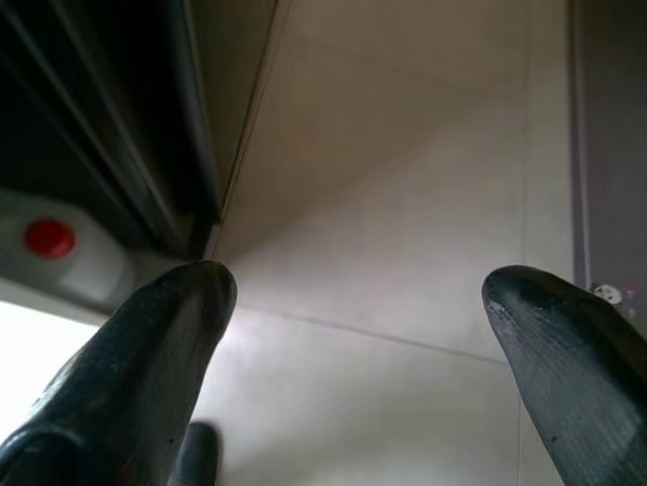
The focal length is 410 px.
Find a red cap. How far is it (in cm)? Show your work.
Position in the image: (56, 249)
Endpoints: (24, 238), (75, 238)
Span in pixels = 75 − 24 = 51 px
Physical span ≈ 5.5 cm
Depth = focal length × physical span ÷ span in pixels = 410 × 5.5 ÷ 51 = 44.2 cm
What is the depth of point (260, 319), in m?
0.689
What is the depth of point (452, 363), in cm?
71.5
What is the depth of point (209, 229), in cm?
73.8
